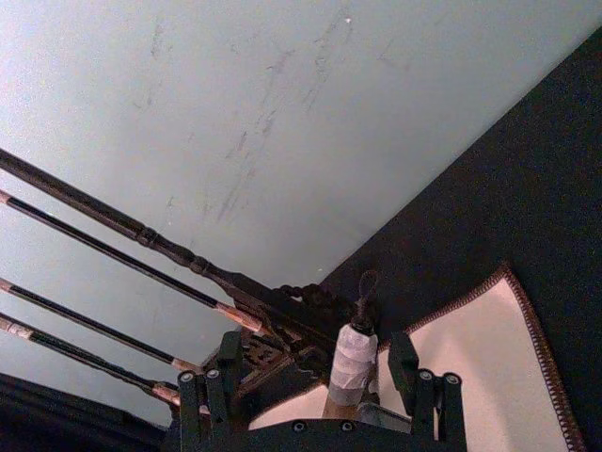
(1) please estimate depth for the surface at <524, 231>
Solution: 23 cm
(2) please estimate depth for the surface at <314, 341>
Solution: 28 cm
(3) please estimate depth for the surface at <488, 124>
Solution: 33 cm
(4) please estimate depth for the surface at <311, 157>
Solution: 38 cm
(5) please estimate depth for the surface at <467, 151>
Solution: 34 cm
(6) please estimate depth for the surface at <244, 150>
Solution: 39 cm
